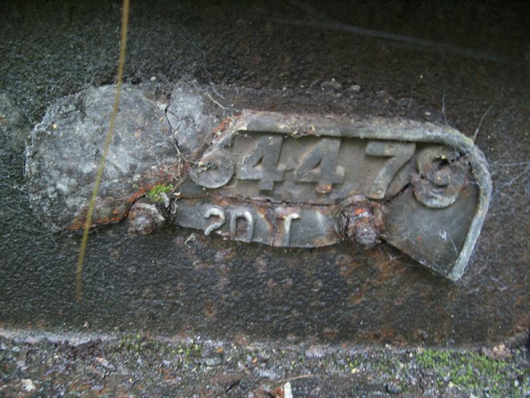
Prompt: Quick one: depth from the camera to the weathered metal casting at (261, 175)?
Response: about 42.0 cm

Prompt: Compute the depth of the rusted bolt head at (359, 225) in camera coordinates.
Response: about 42.4 cm

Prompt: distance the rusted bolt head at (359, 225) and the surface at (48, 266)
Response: about 19.7 cm

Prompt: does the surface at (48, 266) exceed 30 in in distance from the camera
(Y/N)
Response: N

